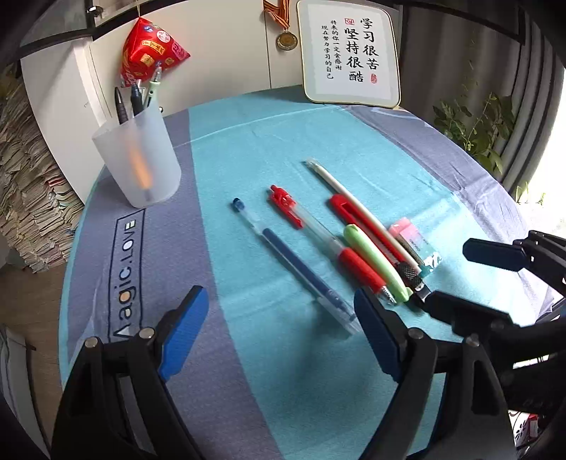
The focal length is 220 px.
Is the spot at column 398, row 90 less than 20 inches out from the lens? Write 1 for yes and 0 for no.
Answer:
1
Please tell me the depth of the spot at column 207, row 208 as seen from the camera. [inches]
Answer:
Approx. 7.4 inches
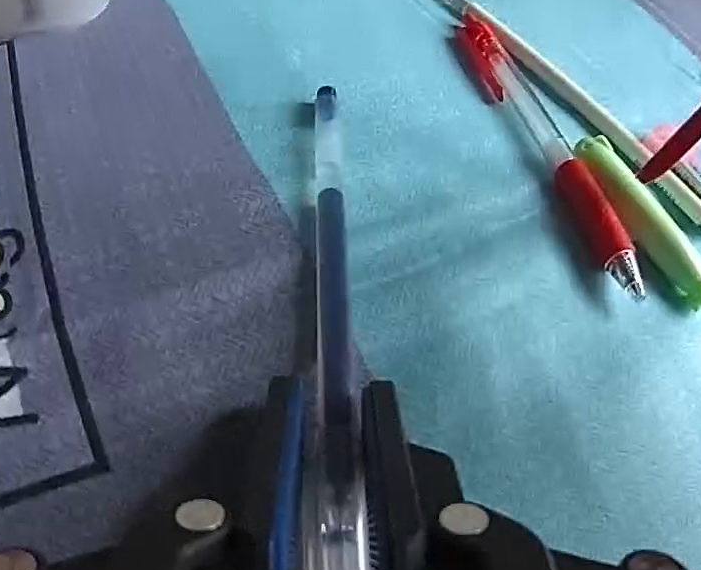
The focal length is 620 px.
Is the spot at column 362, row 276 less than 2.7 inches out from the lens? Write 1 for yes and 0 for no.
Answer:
0
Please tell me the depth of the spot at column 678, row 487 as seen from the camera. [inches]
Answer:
Approx. 5.3 inches
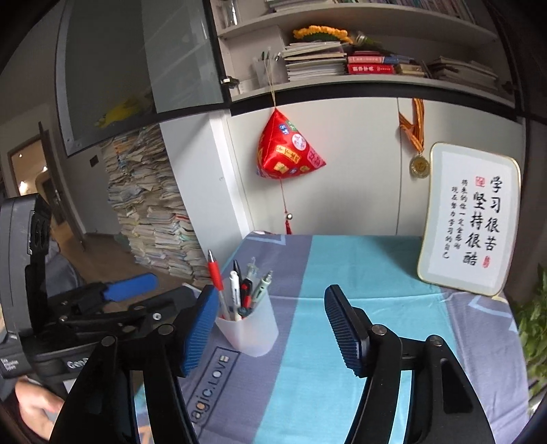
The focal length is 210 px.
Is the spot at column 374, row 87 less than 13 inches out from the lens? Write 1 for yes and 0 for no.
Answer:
0
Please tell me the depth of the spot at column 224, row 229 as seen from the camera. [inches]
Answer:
Approx. 30.5 inches
